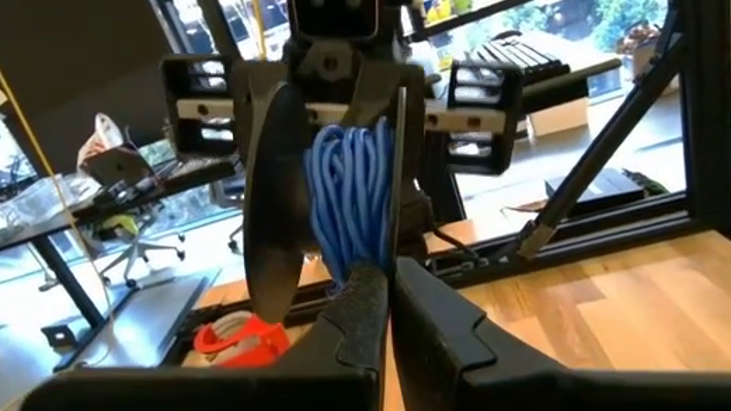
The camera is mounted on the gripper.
In this photo, does the spot at (714, 326) lie less than 0.2 m from the point the shot was taken from? Return a boolean. -> False
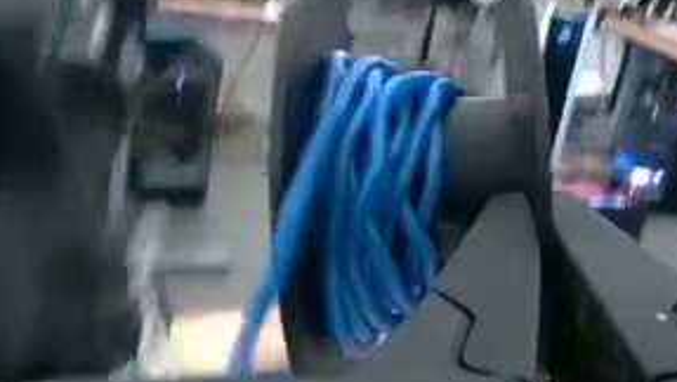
In this photo, does the spot at (656, 251) lie less than 2 m from the point the shot was taken from? Return a boolean. -> False
